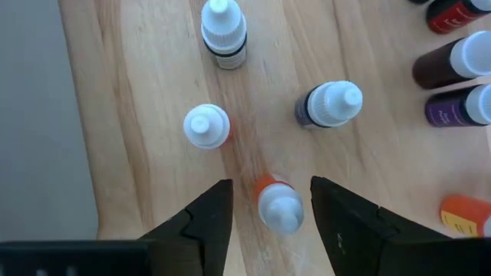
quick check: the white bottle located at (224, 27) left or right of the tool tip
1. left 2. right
1.
